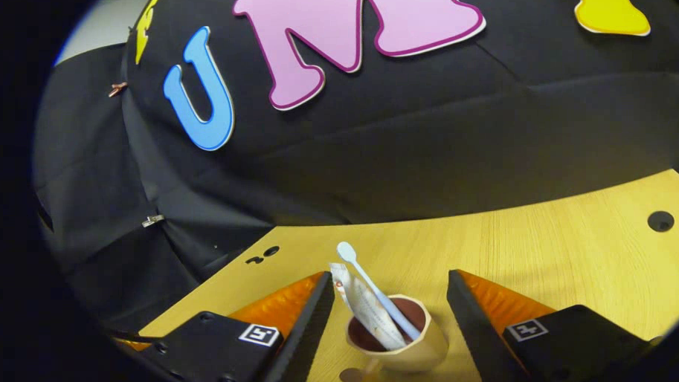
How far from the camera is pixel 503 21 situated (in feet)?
0.542

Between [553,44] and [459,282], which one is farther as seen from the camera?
[553,44]

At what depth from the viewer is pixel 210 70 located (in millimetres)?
409

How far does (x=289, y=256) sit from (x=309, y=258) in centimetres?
7.5

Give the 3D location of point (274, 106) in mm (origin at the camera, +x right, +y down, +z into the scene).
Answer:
(-125, -168, 400)

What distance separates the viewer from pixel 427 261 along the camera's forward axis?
0.341 m

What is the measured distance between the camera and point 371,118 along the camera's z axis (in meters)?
0.341

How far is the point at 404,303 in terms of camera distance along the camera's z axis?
18.4cm

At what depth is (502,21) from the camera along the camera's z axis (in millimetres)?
166

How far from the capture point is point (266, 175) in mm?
553

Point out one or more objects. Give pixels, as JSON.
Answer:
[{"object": "tan cup", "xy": [407, 350]}, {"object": "white toothbrush", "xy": [370, 280]}, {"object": "wooden desktop", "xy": [577, 267]}]

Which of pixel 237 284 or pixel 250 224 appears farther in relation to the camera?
pixel 250 224

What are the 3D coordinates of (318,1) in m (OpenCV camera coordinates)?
(-0.050, -0.304, 0.241)

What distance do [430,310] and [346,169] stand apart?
302 mm

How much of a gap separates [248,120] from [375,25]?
1.060 ft

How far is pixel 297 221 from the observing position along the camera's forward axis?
67.9 centimetres

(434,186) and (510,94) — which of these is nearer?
(510,94)

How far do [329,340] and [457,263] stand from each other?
222 mm
